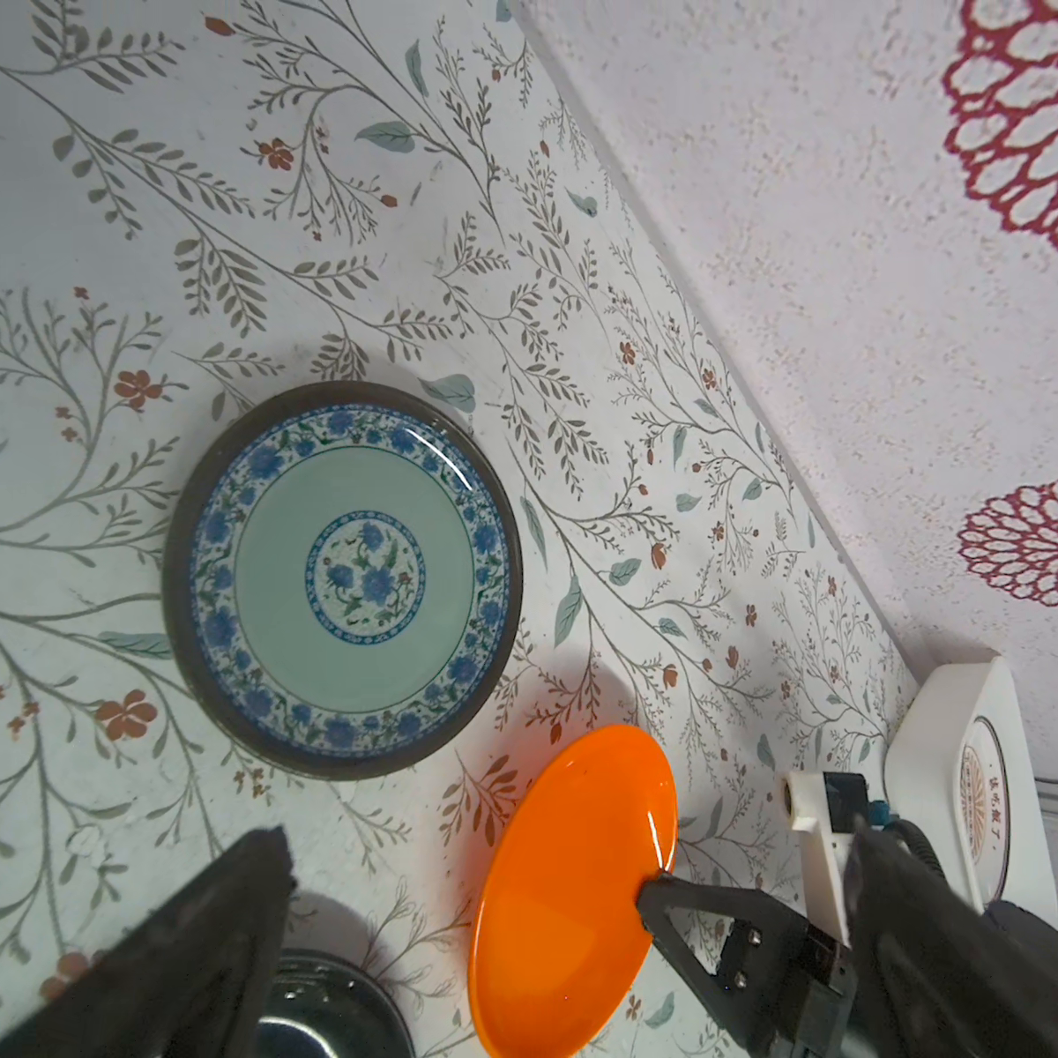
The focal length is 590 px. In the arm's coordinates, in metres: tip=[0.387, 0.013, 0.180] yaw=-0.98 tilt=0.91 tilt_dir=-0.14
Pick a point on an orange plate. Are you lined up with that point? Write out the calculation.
Orange plate: pixel (588, 843)
Where the gripper would land, going straight down: (265, 734)
Offset right in the picture: about 0.170 m
Offset up in the picture: about -0.073 m
Picture right, in the arm's axes = (cos(yaw), sin(yaw)) = (cos(-0.98), sin(-0.98)) = (0.557, -0.830)
Picture up, in the arm's axes = (-sin(yaw), cos(yaw)) = (0.830, 0.557)
Move = offset right * picture right + offset up * picture up = 0.170 * (0.557, -0.830) + (-0.073) * (0.830, 0.557) = (0.034, -0.182) m
New position = tip + move = (0.387, 0.013) + (0.034, -0.182) = (0.421, -0.169) m
Distance to move = sqrt(0.034^2 + (-0.182)^2) = 0.185 m
Lined up (within 0.02 m)? 0.185 >= 0.02, so no
